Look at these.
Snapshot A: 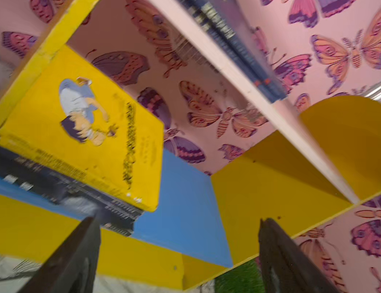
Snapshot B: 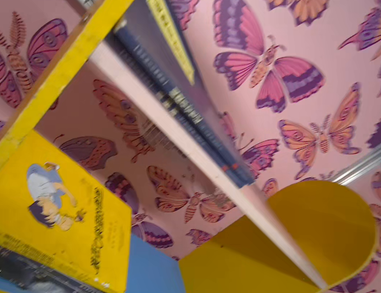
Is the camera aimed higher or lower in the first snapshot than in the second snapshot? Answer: lower
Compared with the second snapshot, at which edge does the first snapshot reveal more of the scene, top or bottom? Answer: bottom
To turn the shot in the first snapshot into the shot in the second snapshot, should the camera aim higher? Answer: yes
